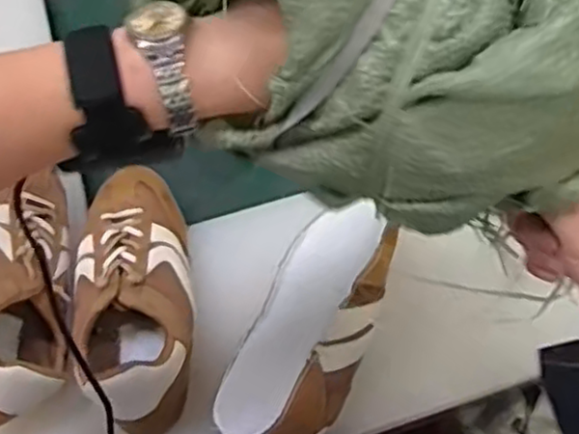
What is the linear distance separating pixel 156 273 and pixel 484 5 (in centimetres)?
42.7

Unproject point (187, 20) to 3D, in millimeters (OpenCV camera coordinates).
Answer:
(-49, -94, 331)

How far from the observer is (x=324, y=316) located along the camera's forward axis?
0.606 m

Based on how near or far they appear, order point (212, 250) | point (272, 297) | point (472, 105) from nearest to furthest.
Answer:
point (472, 105)
point (272, 297)
point (212, 250)

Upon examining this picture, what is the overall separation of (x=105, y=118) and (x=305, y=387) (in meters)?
0.307

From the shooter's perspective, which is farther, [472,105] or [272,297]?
[272,297]

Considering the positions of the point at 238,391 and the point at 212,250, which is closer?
the point at 238,391

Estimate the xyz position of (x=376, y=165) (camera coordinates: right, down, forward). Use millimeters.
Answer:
(40, -24, 328)

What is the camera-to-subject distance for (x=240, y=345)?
1.983 feet

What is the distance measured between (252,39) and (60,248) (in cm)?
39.6

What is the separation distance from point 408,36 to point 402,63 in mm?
11

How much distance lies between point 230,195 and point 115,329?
20.7cm

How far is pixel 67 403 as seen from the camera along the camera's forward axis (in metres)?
0.611

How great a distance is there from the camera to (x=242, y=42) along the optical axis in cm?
34.0

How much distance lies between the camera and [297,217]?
27.33 inches

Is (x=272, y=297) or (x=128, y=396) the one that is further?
(x=272, y=297)

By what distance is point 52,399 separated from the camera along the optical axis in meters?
0.610

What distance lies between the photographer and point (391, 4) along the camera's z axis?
0.961ft

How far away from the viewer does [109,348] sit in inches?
25.54

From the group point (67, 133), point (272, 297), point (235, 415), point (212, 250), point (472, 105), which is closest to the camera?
point (472, 105)

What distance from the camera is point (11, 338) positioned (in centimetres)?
64.4

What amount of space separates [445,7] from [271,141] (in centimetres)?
10.6

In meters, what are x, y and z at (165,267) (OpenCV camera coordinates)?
(-0.113, 0.046, 0.648)
